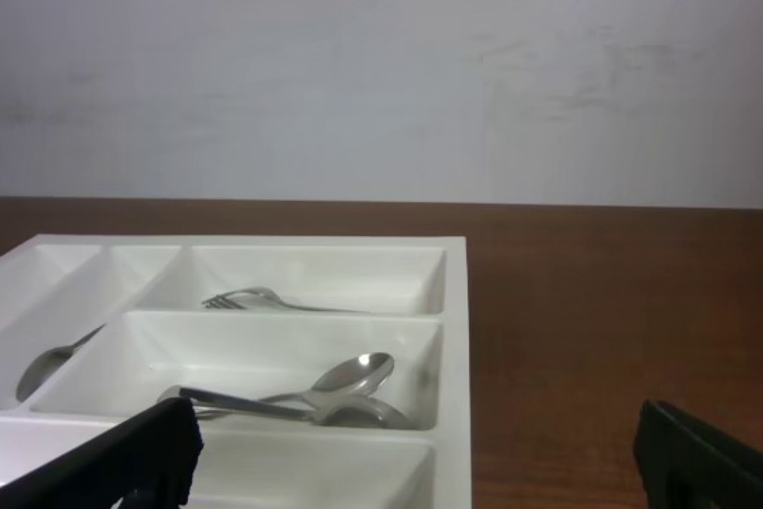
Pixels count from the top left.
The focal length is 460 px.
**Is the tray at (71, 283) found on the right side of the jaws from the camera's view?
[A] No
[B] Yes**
A

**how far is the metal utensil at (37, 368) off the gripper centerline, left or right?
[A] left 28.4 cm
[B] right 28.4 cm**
A

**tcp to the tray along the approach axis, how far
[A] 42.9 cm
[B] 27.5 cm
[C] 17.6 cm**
B

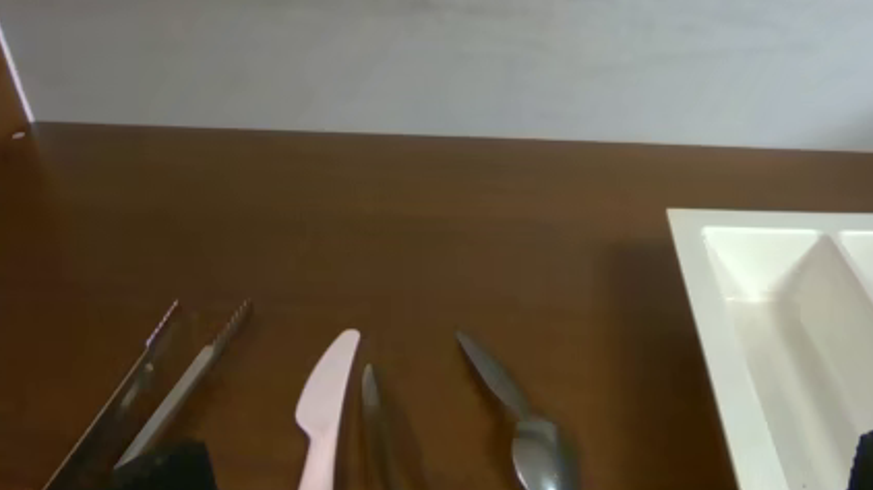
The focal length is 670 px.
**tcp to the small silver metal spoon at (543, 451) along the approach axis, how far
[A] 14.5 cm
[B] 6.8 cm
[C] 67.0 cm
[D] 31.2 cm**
A

